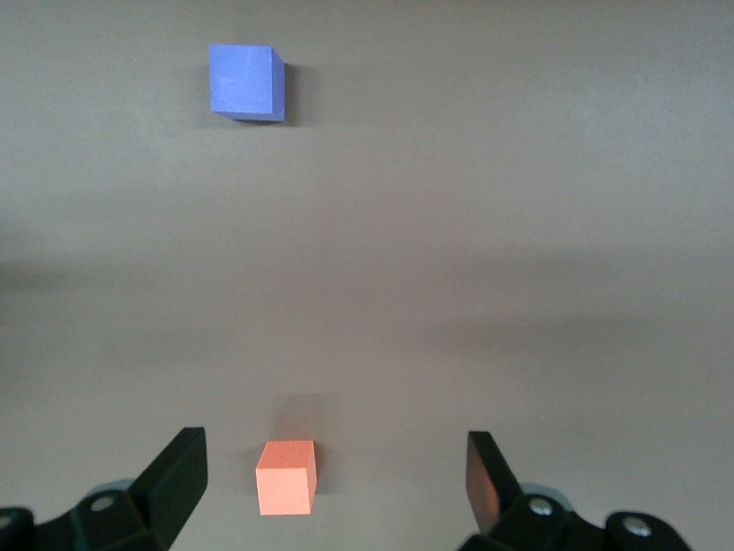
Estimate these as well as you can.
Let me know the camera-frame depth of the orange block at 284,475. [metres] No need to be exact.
0.51 metres from the camera.

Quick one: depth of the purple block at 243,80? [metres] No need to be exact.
That's 0.41 metres.

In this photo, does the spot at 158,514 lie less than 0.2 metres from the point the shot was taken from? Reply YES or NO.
YES

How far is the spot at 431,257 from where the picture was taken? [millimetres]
Looks like 511 millimetres.

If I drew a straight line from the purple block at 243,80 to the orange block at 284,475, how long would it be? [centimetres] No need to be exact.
That's roughly 43 centimetres.

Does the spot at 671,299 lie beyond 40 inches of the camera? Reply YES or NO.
NO

